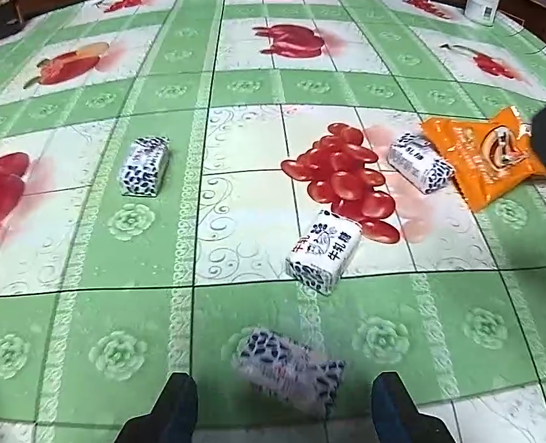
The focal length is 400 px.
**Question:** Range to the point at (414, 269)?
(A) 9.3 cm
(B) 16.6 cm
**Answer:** (B)

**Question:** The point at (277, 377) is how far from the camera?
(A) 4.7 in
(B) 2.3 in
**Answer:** (A)

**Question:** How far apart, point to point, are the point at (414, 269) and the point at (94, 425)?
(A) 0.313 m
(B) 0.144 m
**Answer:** (B)

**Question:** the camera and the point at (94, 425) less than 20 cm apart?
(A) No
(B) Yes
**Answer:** (B)

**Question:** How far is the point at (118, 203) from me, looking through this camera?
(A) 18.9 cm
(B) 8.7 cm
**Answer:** (A)

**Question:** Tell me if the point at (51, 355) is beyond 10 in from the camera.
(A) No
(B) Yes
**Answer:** (A)

